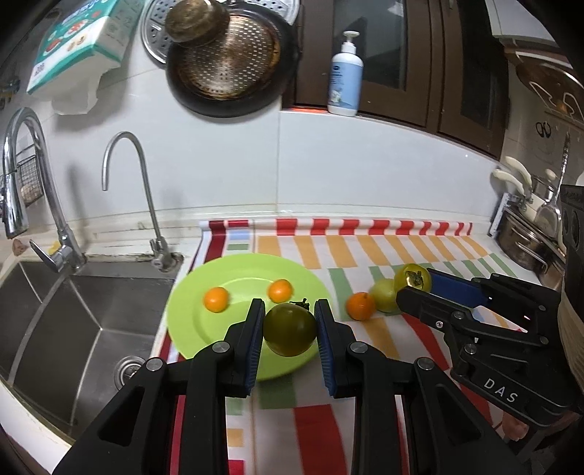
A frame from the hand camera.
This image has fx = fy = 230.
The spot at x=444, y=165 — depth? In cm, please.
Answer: 42.3
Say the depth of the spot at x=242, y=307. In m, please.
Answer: 0.294
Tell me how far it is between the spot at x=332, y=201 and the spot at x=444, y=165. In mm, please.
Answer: 307
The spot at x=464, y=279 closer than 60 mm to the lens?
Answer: No
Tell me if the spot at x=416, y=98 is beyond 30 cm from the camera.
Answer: Yes
